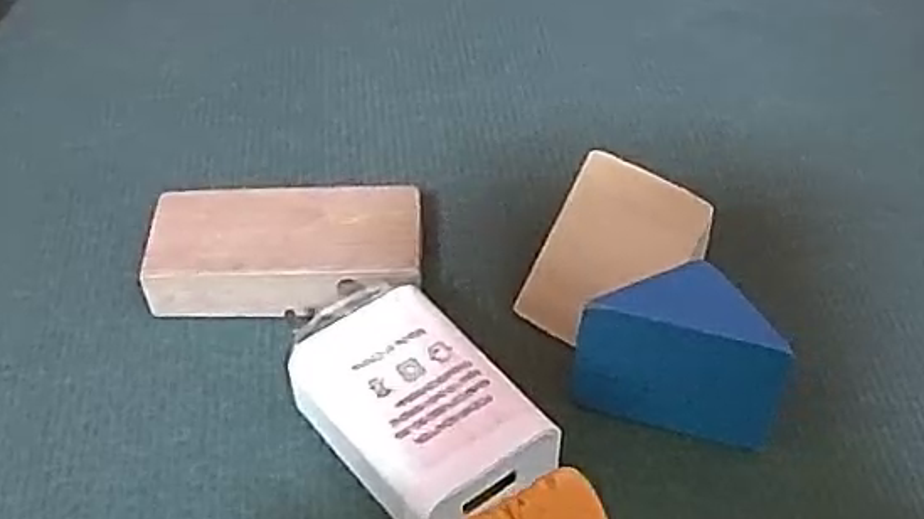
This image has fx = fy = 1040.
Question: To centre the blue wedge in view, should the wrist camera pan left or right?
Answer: Right

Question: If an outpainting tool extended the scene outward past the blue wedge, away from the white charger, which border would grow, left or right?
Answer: Right

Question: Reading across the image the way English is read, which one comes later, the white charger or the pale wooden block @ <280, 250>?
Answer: The white charger

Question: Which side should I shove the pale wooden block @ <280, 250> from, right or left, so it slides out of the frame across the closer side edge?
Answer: Right

